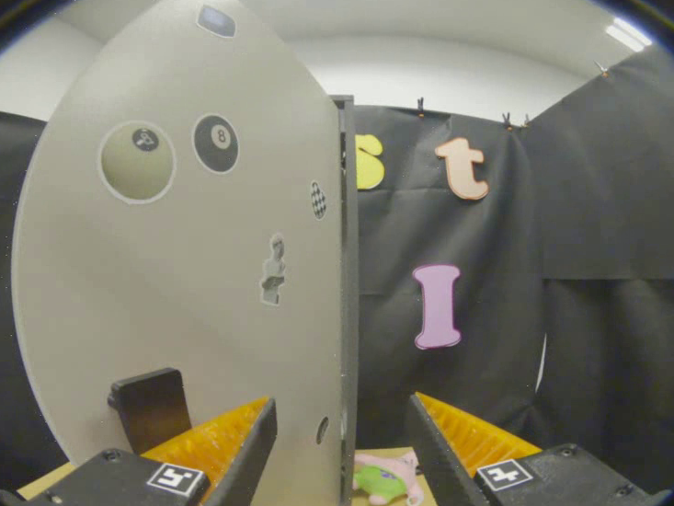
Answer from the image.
- point (558, 317) or point (394, 132) nearer to camera
- Point (558, 317)
- Does point (447, 473) lie farther from the camera than point (524, 133)?
- No
- What distance is point (380, 309) from the camera at? No need to be exact.
- Around 920 mm
- Is point (440, 261) less than 2000 mm from the camera?
- Yes
- Q: distance between point (440, 261) and point (558, 317)? No need to be exact.
- Around 496 mm
